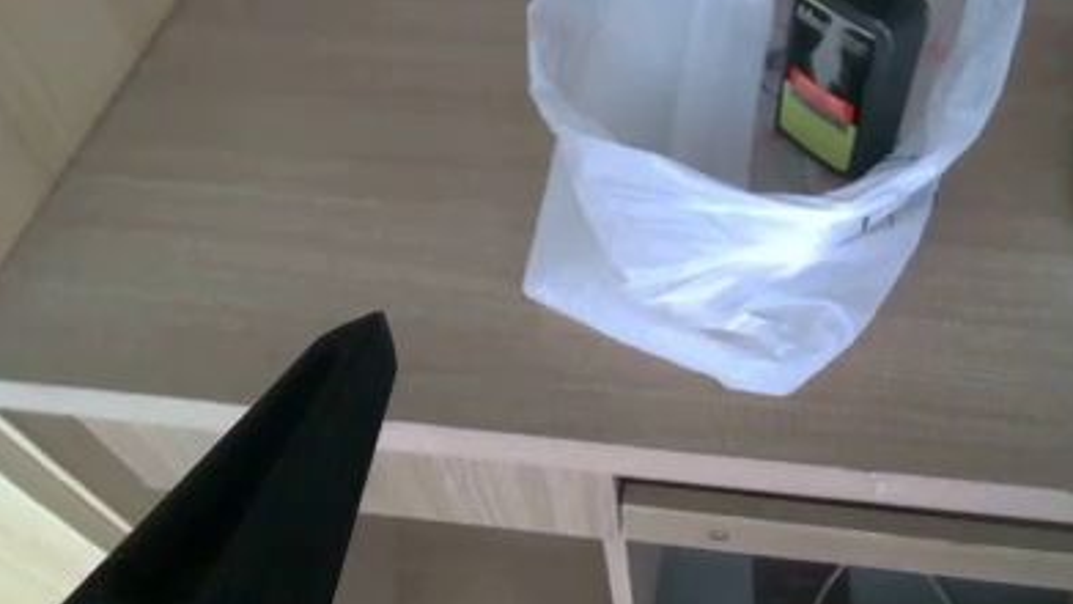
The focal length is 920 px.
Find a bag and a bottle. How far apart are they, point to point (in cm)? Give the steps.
Bag: pixel (712, 251), depth ≈ 34.9 cm
Bottle: pixel (846, 45), depth ≈ 41.7 cm
Offset across the image ≈ 12.4 cm
Depth offset = 41.7 - 34.9 = 6.8 cm
Total distance = √(offset across the image² + depth offset²) = √(12.4² + 6.8²) = 14.1 cm
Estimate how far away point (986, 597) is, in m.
1.058
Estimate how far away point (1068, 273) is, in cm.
44.6
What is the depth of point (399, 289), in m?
0.439
